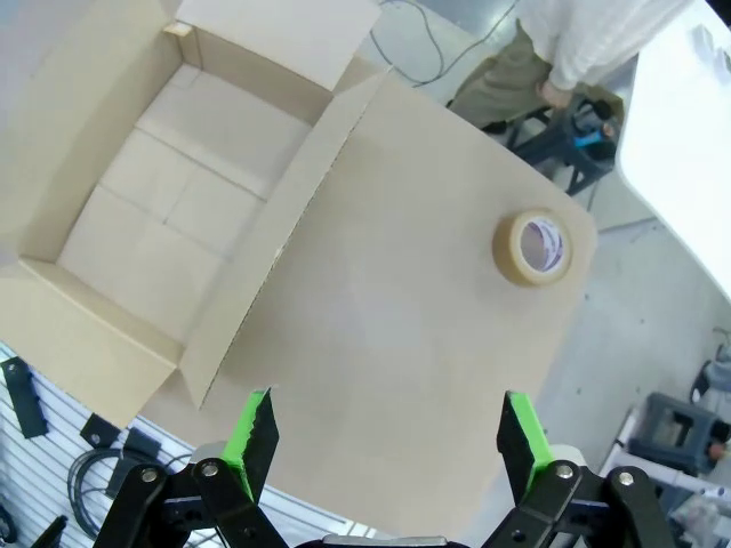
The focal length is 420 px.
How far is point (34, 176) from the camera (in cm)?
34.3
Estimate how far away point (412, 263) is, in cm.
56.4
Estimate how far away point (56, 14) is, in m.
0.26
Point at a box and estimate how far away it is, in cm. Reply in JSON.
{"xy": [87, 99], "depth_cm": 36.4}
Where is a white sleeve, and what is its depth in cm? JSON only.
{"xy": [595, 23], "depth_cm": 59.7}
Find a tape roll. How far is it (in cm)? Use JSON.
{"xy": [531, 244], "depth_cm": 56.8}
